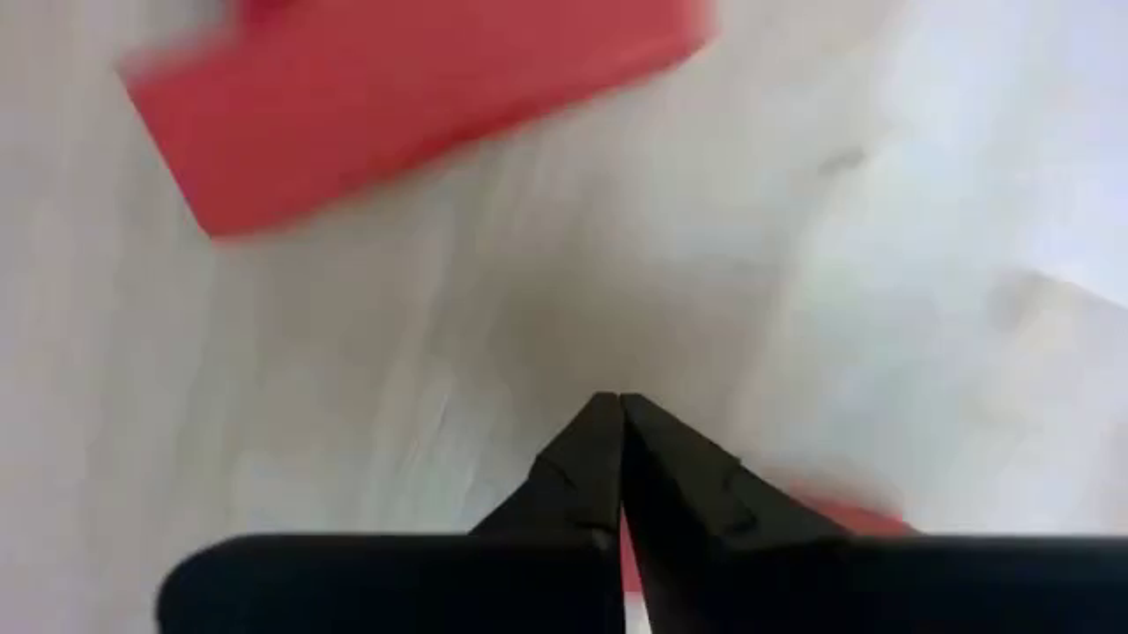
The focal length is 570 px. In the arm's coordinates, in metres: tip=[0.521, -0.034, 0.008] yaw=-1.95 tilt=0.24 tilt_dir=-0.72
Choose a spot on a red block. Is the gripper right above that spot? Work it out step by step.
Red block: at (314, 103)
Spot straight below the gripper: (612, 400)
Error right in the picture ≈ -0.055 m
Error up in the picture ≈ 0.058 m
Picture right, in the arm's axes = (cos(yaw), sin(yaw)) = (cos(-1.95), sin(-1.95)) = (-0.370, -0.929)
Picture up, in the arm's axes = (-sin(yaw), cos(yaw)) = (0.929, -0.370)
Move = error right * picture right + error up * picture up = -0.055 * (-0.370, -0.929) + 0.058 * (0.929, -0.370) = (0.074, 0.030) m
New position = tip + move = (0.521, -0.034) + (0.074, 0.030) = (0.595, -0.004) m
Length of the move = sqrt(0.074^2 + 0.030^2) = 0.080 m
Lined up (within 0.02 m)? 0.080 >= 0.02, so no
